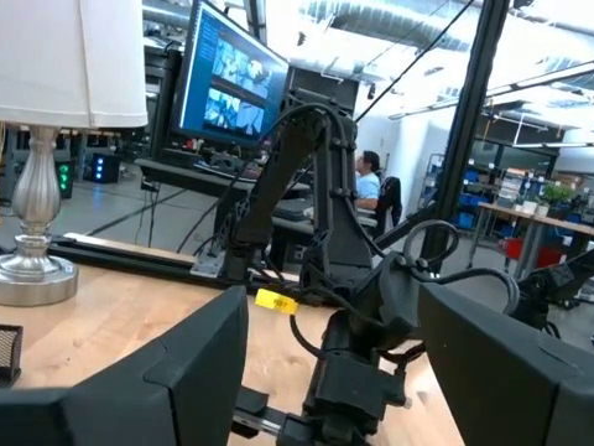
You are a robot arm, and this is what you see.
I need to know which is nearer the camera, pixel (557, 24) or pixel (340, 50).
pixel (557, 24)

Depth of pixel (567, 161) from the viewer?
roughly 16.2ft

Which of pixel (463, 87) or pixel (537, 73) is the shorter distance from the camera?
pixel (463, 87)

